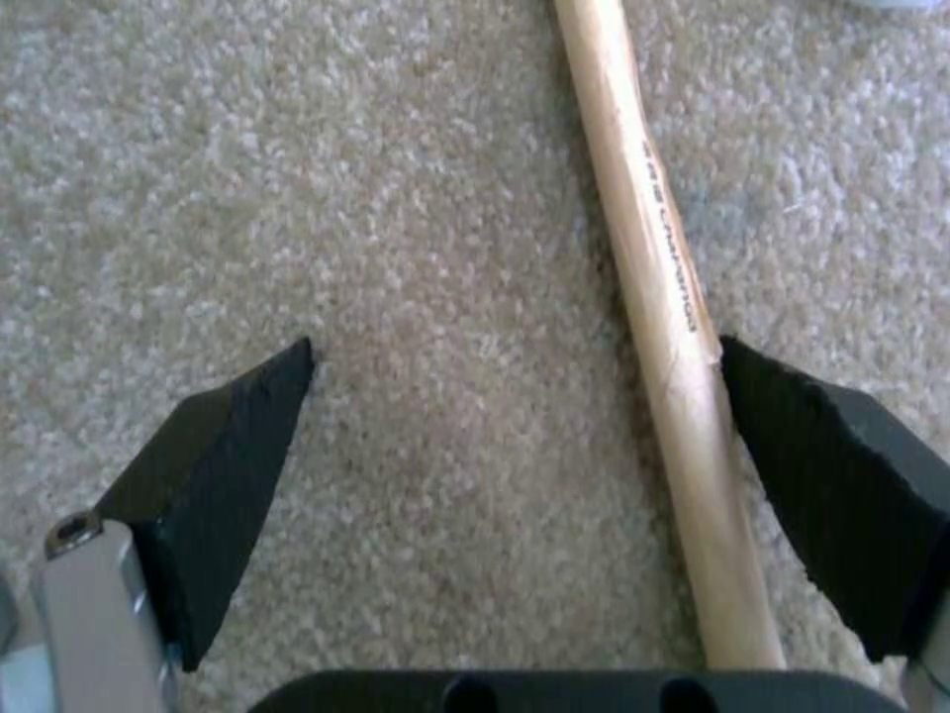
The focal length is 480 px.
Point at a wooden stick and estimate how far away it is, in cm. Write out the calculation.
Pixel: (674, 335)
Endpoints: (635, 341), (710, 324)
Apparent size = √((710 - 635)² + (341 - 324)²) = 77 px
Actual size ≈ 1.8 cm
Distance from the camera = focal length · actual size / apparent size = 480 · 1.8 / 77 = 11.2 cm
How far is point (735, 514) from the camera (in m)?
0.109
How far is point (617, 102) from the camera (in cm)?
12.4
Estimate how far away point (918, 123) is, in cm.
13.6
